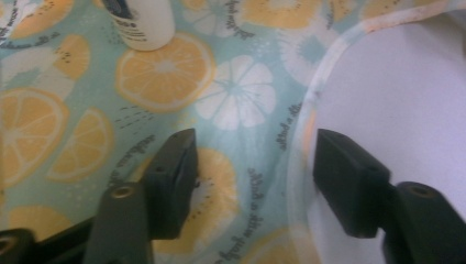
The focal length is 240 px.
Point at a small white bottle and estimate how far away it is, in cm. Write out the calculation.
Location: (143, 17)
Opposite edges: (115, 25), (174, 25)
Size in pixels = 174 − 115 = 59 px
Physical size ≈ 2.9 cm
Distance = focal length × physical size ÷ size in pixels = 240 × 2.9 ÷ 59 = 11.8 cm
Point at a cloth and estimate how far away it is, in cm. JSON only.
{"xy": [98, 98], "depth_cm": 11.2}
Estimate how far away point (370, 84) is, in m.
0.125
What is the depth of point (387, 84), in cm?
12.5
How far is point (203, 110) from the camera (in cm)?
11.3
